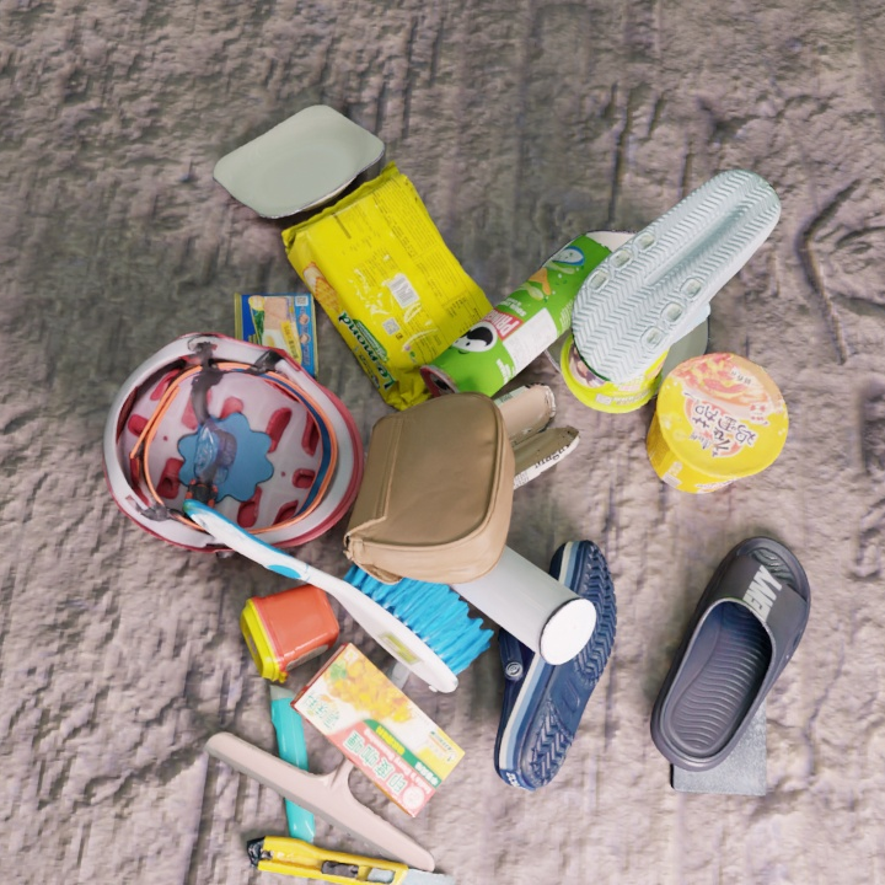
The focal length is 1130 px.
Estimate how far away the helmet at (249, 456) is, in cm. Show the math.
Opposite edges: (103, 445), (363, 445)
Physical span parallel to the image plane ≈ 25.6 cm
Span in the image = 363 - 103 = 260 px
Distance from the camera = focal length · physical span / span in the image = 1130 · 25.6 / 260 = 111.3 cm
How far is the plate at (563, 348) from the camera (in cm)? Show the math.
Opposite edges: (589, 236), (707, 344)
Physical span parallel to the image plane ≈ 18.0 cm
Span in the image = √((707 - 589)² + (344 - 236)²) = 160 px
Distance from the camera = focal length · physical span / span in the image = 1130 · 18.0 / 160 = 127.1 cm
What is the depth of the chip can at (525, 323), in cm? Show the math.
Opposite edges: (437, 395), (627, 233)
Physical span parallel to the image plane ≈ 26.2 cm
Span in the image = √((627 - 437)² + (395 - 233)²) = 250 px
Distance from the camera = focal length · physical span / span in the image = 1130 · 26.2 / 250 = 118.4 cm
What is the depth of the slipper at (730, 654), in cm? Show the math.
Opposite edges: (785, 545), (674, 767)
Physical span parallel to the image plane ≈ 24.8 cm
Span in the image = √((785 - 674)² + (767 - 545)²) = 248 px
Distance from the camera = focal length · physical span / span in the image = 1130 · 24.8 / 248 = 113.0 cm
